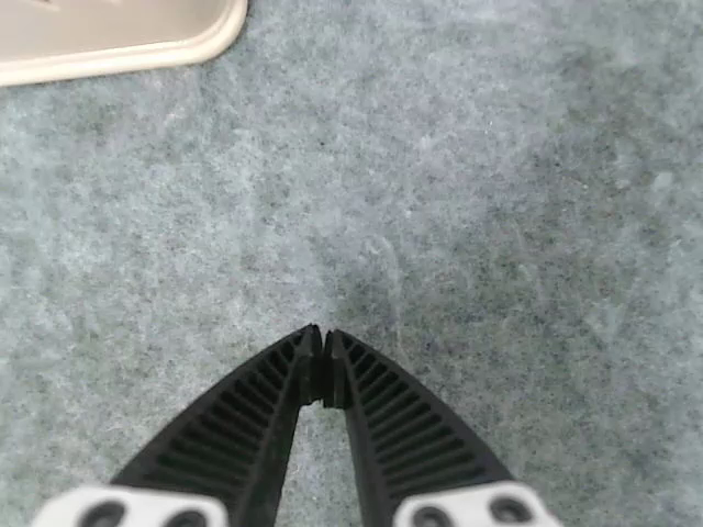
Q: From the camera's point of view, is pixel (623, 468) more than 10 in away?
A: No.
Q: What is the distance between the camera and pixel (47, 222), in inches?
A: 5.9 in.
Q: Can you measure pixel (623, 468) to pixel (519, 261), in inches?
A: 2.4 in.
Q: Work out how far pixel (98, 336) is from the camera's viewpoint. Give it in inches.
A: 5.7 in.
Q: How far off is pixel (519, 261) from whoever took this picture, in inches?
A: 5.5 in.
